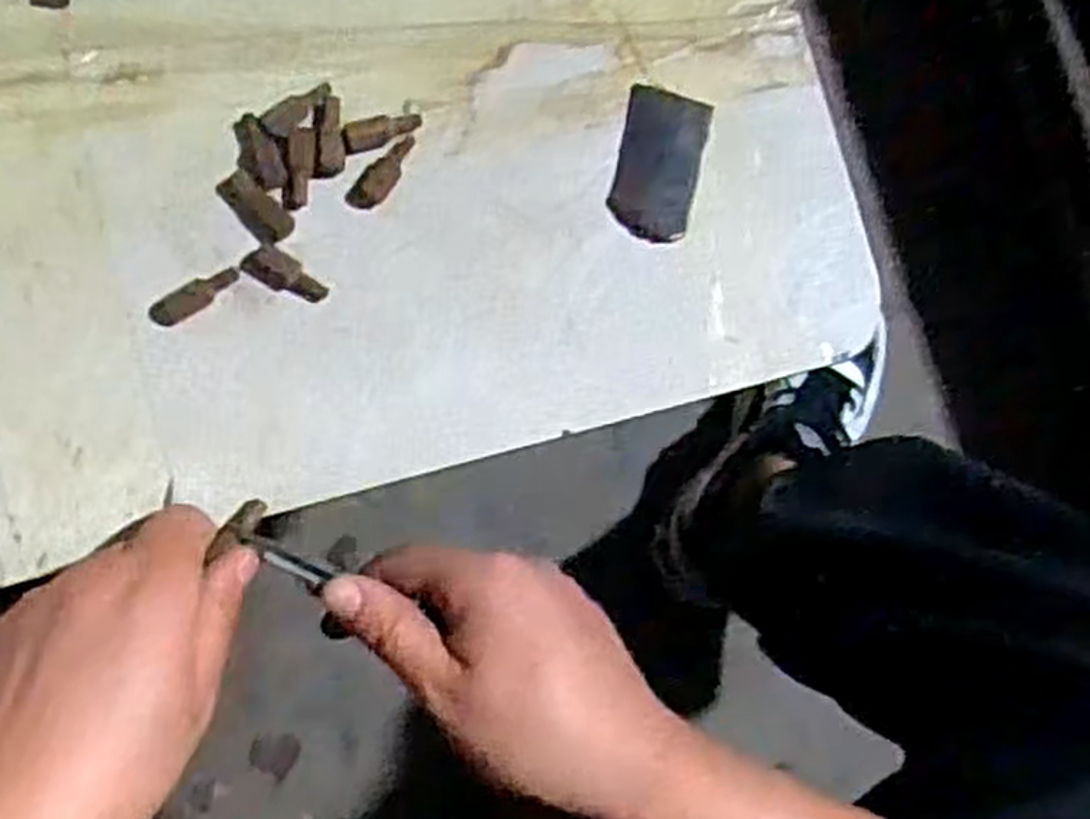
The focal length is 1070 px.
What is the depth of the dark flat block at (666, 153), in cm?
42.2
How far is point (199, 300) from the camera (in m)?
0.399
